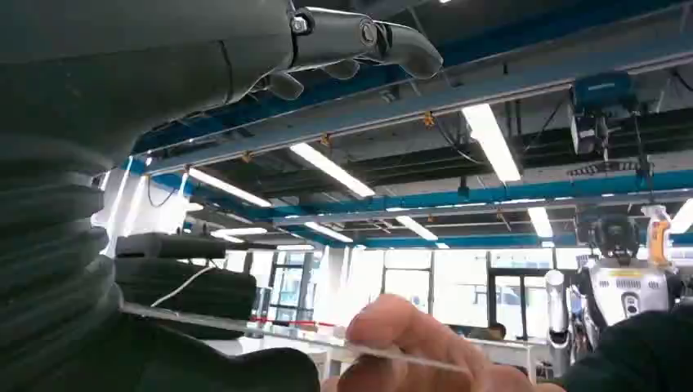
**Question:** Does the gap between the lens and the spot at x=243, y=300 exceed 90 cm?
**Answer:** No.

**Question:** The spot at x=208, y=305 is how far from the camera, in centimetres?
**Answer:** 55.9 cm.

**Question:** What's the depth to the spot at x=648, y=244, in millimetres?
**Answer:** 1667 mm.

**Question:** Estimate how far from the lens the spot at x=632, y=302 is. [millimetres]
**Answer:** 1554 mm.

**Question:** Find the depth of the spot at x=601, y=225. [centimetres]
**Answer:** 189.0 cm.

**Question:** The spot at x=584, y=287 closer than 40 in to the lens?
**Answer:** No.

